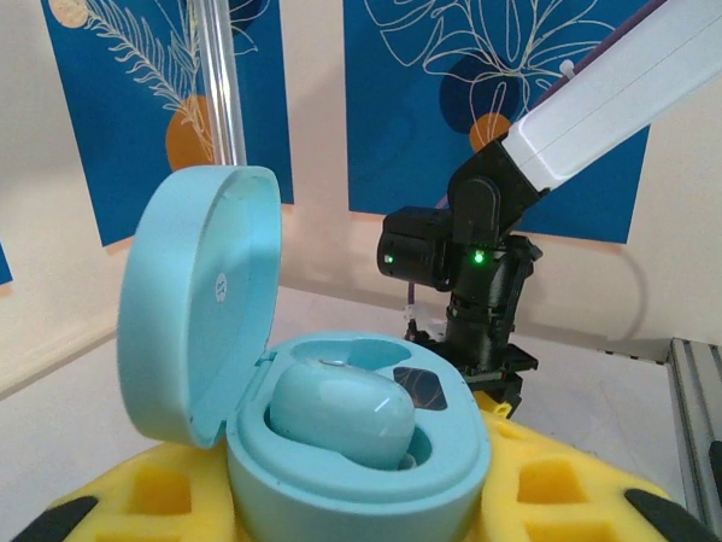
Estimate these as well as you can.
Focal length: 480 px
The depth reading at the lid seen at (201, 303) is 0.08 meters.
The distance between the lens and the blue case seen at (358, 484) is 0.06 meters.
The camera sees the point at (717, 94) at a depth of 0.53 meters.
